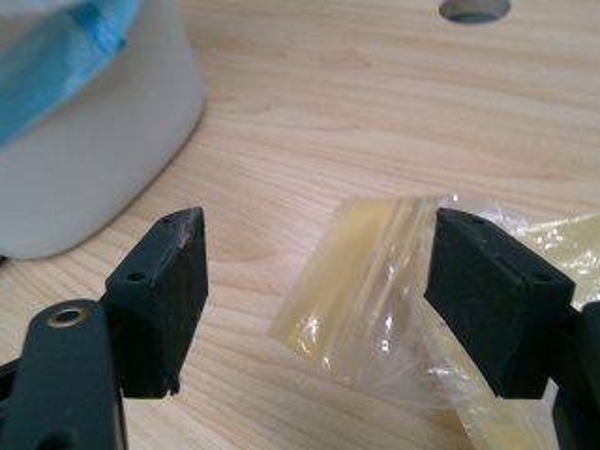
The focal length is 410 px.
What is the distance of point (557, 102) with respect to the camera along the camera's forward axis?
23.7 cm

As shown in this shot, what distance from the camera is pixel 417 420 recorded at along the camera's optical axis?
153 mm

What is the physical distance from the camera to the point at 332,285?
19.1cm

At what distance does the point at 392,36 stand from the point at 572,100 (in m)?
0.129

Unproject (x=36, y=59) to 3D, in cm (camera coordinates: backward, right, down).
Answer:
(-16.1, -10.7, -6.8)

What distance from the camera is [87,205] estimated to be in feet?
0.715

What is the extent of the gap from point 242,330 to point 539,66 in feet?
0.785

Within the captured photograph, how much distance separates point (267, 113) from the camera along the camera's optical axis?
0.273 meters

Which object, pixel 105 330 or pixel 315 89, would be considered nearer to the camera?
pixel 105 330

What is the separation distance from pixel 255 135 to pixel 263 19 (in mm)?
150

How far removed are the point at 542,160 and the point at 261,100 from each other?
176 millimetres

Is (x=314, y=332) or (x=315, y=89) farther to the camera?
(x=315, y=89)

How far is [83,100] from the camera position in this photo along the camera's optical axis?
0.615 feet

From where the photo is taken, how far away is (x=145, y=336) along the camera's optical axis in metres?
0.072

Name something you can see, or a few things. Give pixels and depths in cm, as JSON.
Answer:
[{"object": "yellowish plastic bag", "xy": [368, 300], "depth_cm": 18.4}]

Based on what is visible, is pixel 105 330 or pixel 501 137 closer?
pixel 105 330

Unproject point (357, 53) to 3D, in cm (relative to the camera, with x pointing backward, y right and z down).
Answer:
(-29.8, 4.1, -12.5)

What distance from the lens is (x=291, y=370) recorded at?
17.1 cm
